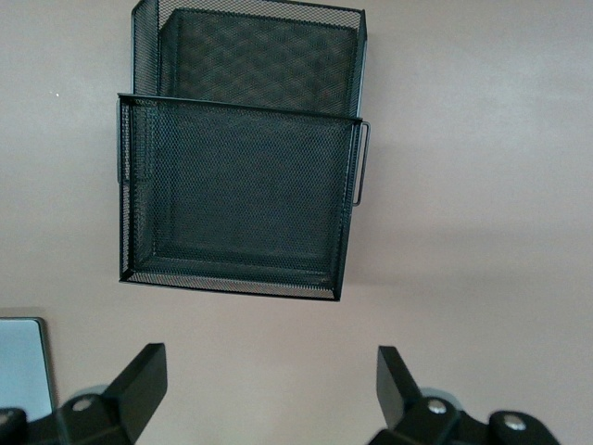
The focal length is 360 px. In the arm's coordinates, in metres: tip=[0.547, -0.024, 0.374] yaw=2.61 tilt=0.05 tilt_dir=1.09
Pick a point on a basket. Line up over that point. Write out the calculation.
Basket: pixel (242, 132)
Going straight down, the gripper lands at: (288, 224)
Error right in the picture: about -0.047 m
Error up in the picture: about 0.121 m
Picture right, in the arm's axes = (cos(yaw), sin(yaw)) = (cos(2.61), sin(2.61)) = (-0.862, 0.507)
Picture up, in the arm's axes = (-sin(yaw), cos(yaw)) = (-0.507, -0.862)
Move = error right * picture right + error up * picture up = -0.047 * (-0.862, 0.507) + 0.121 * (-0.507, -0.862) = (-0.021, -0.128) m
New position = tip + move = (0.547, -0.024) + (-0.021, -0.128) = (0.526, -0.152) m
Distance to move = sqrt((-0.021)^2 + (-0.128)^2) = 0.130 m
Lined up already (within 0.02 m)? 0.130 >= 0.02, so no
